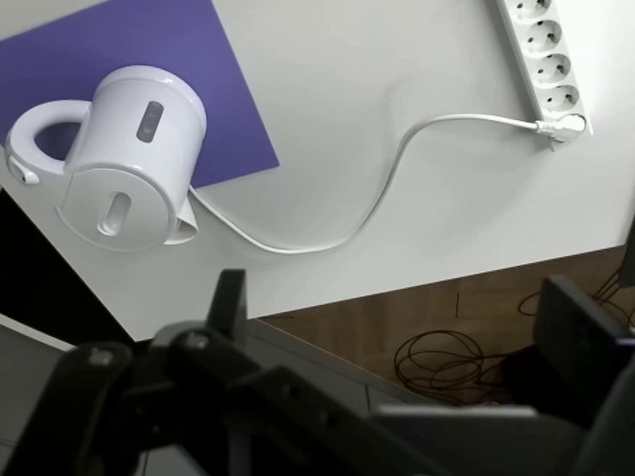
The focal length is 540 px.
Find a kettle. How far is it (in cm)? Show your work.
Location: (138, 141)
Edge pixels: (6, 145), (196, 164)
Span in the image = √((196 - 6)² + (164 - 145)²) = 191 px
True span ≈ 18.2 cm
Depth = focal length · true span / span in the image = 540 · 18.2 / 191 = 51.5 cm
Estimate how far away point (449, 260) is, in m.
0.847
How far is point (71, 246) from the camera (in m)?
0.810
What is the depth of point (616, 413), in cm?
8.8
